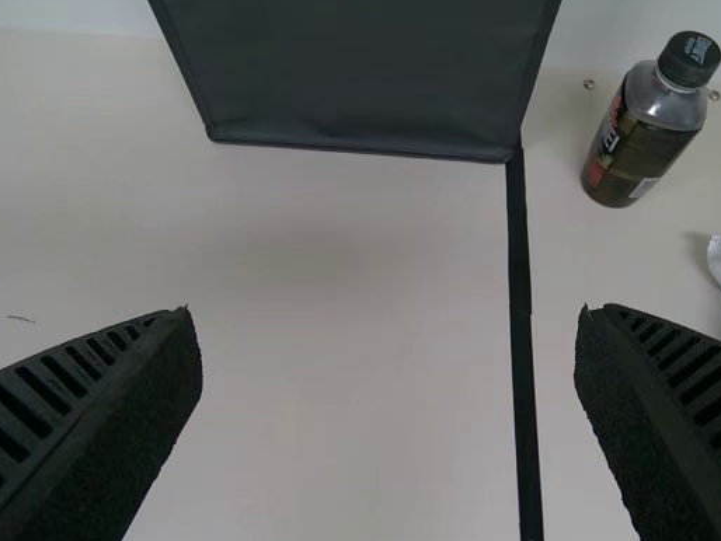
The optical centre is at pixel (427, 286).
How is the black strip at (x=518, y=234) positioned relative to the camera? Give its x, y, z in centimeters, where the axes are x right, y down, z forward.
(8.3, -4.8, 50.7)
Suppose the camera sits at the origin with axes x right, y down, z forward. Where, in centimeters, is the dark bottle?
(17.5, -13.5, 41.5)
